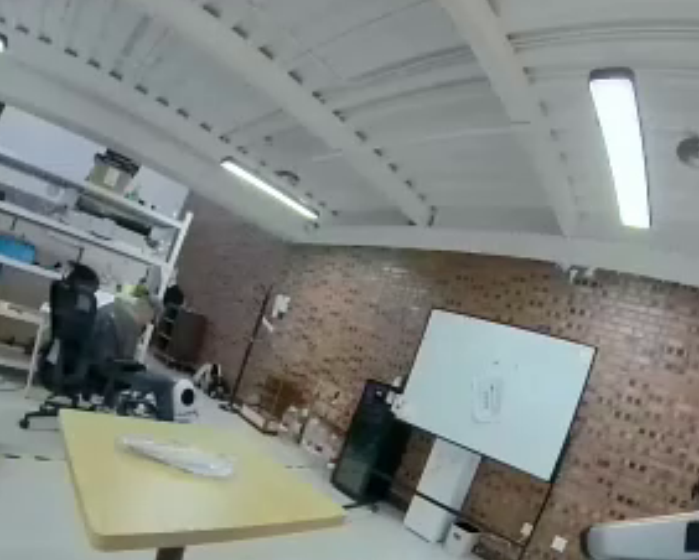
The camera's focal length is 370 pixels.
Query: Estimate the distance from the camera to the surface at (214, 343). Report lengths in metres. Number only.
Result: 5.80
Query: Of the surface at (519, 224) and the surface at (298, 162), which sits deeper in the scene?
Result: surface at (298, 162)
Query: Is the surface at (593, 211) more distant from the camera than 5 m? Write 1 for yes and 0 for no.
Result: 0
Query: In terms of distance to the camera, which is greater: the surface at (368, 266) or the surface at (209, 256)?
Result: surface at (209, 256)
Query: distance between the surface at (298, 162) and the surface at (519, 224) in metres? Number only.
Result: 2.30
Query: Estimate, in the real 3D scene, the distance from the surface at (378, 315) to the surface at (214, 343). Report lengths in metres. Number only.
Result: 3.19
